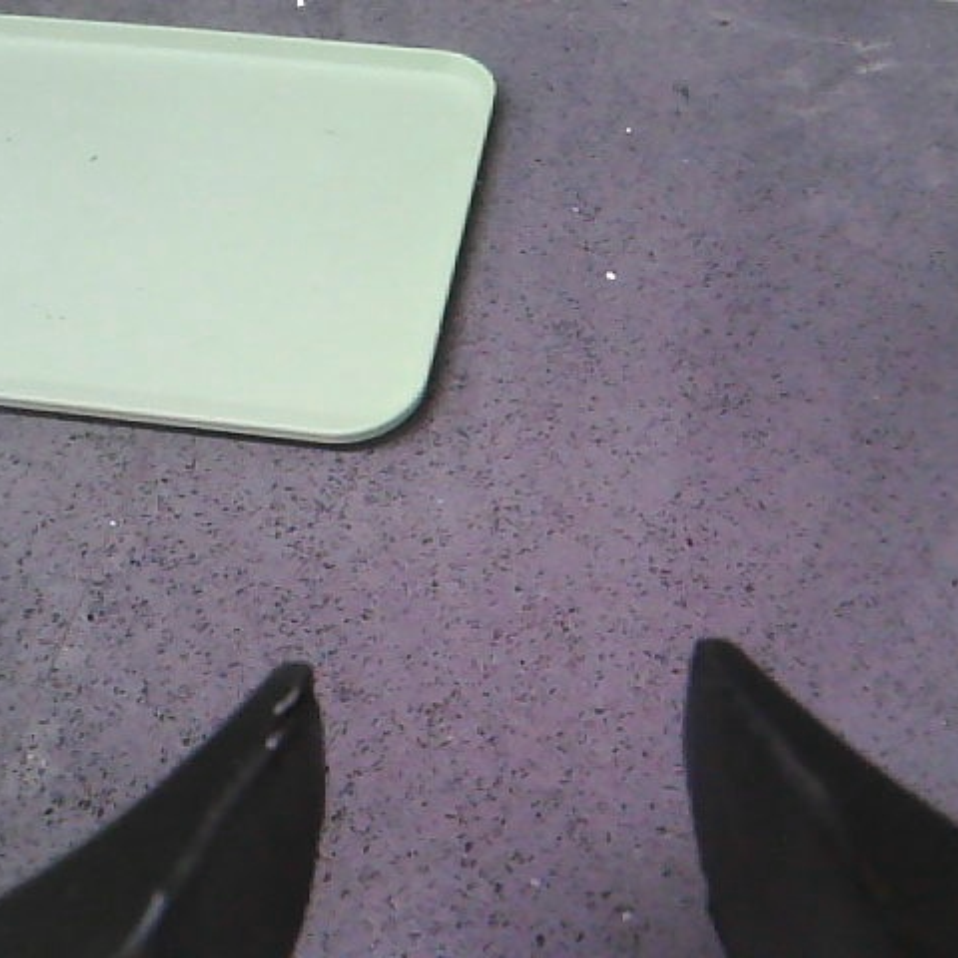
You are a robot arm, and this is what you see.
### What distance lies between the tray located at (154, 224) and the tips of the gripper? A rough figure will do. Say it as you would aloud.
forty-one centimetres

